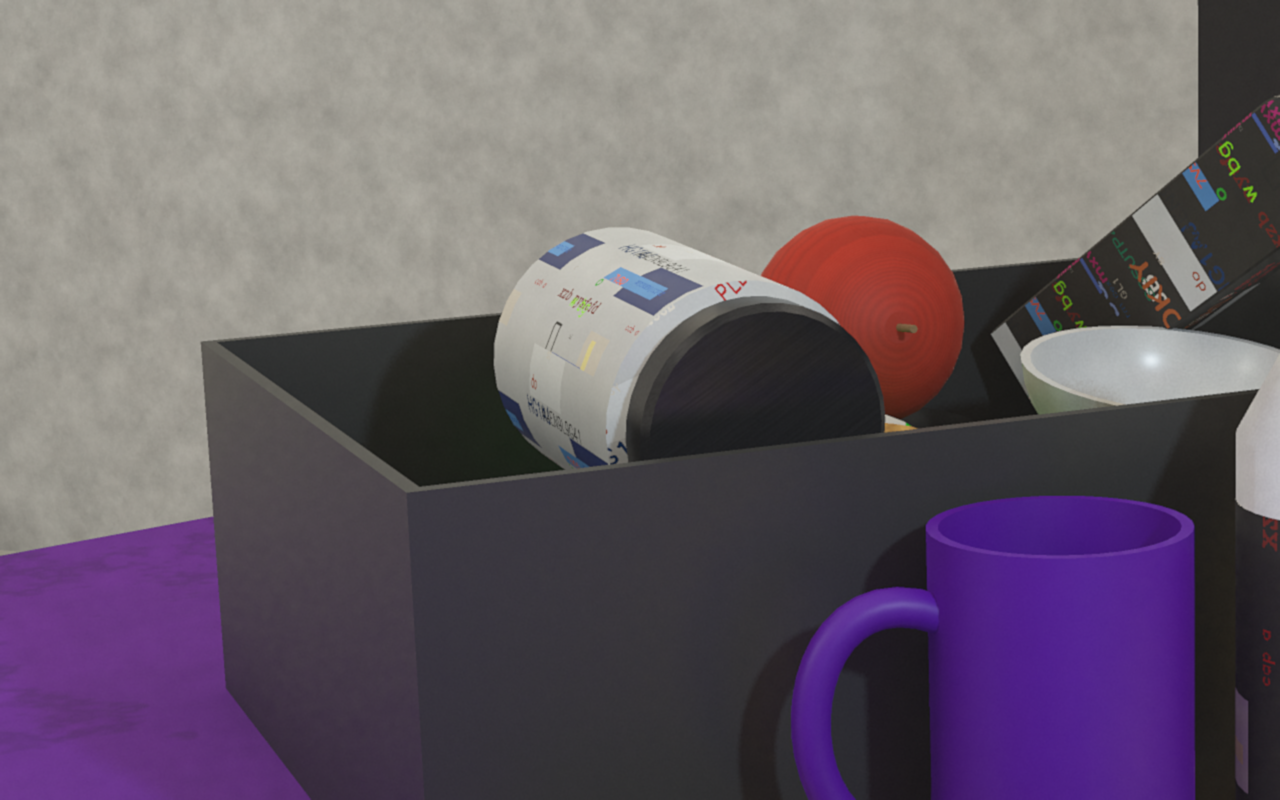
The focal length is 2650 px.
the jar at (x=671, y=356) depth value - 0.69 m
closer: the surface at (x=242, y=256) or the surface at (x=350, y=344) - the surface at (x=350, y=344)
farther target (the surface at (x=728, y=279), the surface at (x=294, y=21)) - the surface at (x=294, y=21)
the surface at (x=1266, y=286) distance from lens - 0.96 m
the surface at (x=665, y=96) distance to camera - 3.64 m
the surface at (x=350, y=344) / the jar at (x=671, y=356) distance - 0.23 m
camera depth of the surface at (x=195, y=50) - 3.99 m
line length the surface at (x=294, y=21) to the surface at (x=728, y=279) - 3.27 m
